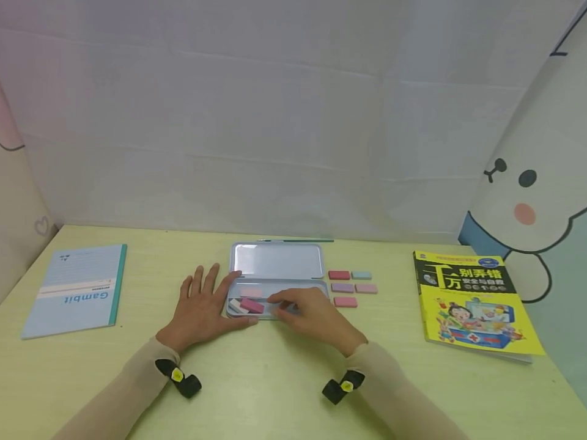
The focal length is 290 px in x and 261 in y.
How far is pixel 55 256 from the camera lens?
1.864ft

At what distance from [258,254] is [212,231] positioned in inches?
6.13

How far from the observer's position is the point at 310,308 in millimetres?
450

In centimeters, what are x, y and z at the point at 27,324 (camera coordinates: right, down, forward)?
(-45.7, 20.0, 45.8)

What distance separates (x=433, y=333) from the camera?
22.04 inches

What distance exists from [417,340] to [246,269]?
0.350m

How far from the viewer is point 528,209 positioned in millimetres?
629

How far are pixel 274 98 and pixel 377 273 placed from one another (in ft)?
1.474

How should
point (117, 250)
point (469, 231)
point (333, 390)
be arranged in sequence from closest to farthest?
1. point (333, 390)
2. point (117, 250)
3. point (469, 231)

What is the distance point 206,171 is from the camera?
58.2cm

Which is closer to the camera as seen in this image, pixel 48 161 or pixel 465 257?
pixel 48 161

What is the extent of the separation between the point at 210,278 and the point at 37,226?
1.298 ft

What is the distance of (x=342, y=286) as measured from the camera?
618 millimetres

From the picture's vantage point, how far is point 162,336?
0.438 meters

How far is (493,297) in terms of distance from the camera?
0.610 metres

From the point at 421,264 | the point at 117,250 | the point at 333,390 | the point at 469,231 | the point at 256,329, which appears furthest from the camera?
the point at 469,231

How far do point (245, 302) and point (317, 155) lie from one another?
33.8 cm

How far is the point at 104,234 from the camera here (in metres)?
0.641

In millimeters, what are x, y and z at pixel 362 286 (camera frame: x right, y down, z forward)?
(140, 154, 624)

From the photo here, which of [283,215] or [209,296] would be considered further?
[283,215]

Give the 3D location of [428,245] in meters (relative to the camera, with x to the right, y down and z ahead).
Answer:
(0.323, 0.069, 0.744)

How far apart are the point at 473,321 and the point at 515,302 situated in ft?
0.298
